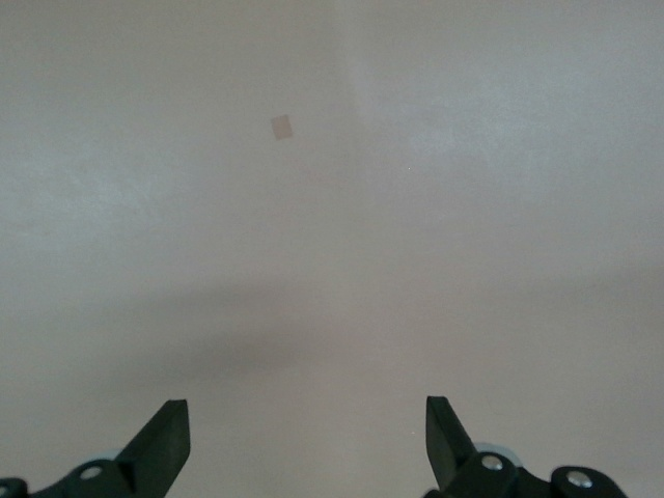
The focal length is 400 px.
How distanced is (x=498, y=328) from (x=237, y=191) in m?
0.41

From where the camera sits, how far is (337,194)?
54.3 centimetres

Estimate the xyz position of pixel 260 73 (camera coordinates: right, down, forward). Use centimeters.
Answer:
(-9.7, -23.6, 52.4)

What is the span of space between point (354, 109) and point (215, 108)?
0.18 metres

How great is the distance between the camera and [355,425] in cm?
58.9

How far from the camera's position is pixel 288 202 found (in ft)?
1.79

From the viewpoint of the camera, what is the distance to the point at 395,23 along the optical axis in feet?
1.68

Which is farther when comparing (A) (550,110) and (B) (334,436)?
(B) (334,436)

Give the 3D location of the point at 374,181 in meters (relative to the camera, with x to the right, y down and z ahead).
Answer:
(0.052, -0.097, 0.539)

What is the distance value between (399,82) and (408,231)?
19.6 cm

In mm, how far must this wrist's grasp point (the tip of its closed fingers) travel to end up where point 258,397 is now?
459

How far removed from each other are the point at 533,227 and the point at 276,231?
0.35m

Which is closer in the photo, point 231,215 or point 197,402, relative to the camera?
point 231,215

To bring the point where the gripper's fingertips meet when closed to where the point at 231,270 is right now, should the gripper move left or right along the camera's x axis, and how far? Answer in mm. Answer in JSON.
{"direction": "left", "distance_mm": 134}

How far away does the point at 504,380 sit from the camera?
0.57 metres

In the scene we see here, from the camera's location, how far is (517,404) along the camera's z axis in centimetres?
57.6

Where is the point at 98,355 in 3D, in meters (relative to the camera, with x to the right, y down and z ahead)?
(-0.348, 0.149, 0.584)

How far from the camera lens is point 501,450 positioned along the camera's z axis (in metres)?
0.58

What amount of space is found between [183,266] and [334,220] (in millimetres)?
222

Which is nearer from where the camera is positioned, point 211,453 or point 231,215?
point 231,215

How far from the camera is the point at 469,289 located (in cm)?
55.6

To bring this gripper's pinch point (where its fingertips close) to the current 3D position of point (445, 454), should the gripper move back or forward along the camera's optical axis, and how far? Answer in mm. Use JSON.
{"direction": "back", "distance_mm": 43}

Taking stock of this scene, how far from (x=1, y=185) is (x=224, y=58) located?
358mm

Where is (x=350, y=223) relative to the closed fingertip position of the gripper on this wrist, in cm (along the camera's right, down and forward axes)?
(3.1, -10.3, 38.4)

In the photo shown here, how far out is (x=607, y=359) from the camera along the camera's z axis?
56.4cm
